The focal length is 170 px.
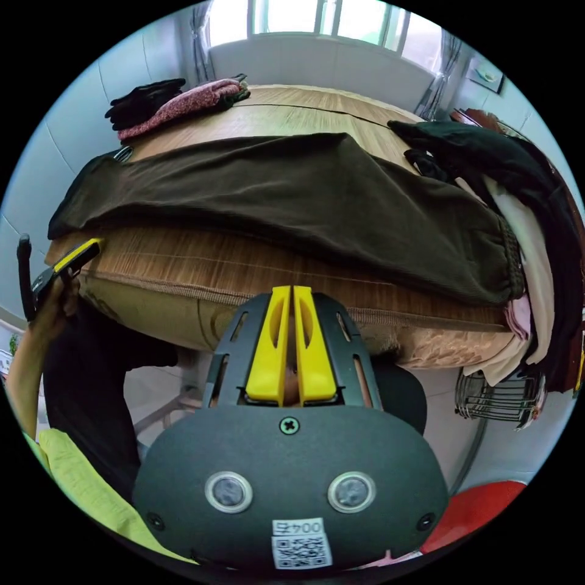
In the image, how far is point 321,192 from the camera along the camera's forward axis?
217 millimetres

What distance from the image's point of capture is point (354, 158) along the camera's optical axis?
23.0 cm

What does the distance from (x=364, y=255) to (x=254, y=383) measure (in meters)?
0.168

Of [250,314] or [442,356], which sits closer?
[250,314]

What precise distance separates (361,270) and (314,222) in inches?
3.26

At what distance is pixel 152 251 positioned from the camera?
0.620ft

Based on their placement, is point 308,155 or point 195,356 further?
point 195,356

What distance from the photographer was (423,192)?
8.92 inches

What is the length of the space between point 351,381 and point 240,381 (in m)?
0.046

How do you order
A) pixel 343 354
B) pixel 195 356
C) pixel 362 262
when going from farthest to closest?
pixel 195 356, pixel 362 262, pixel 343 354

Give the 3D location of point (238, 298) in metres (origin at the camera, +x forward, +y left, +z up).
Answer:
(0.179, 0.061, -0.001)

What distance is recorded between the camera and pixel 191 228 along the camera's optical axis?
198mm

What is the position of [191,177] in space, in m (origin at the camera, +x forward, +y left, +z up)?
(0.224, 0.182, 0.212)

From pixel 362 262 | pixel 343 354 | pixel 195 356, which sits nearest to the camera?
pixel 343 354

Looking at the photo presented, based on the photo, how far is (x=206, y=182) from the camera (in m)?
0.218

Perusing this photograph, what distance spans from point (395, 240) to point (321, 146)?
0.695 feet

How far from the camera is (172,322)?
0.199 meters

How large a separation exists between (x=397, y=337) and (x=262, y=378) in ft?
0.625

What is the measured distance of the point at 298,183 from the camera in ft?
0.727

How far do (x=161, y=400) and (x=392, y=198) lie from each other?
1147 mm

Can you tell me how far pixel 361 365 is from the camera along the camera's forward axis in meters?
0.070

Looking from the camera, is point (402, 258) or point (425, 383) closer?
point (402, 258)

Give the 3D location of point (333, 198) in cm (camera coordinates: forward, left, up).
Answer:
(21.4, -5.5, 14.0)
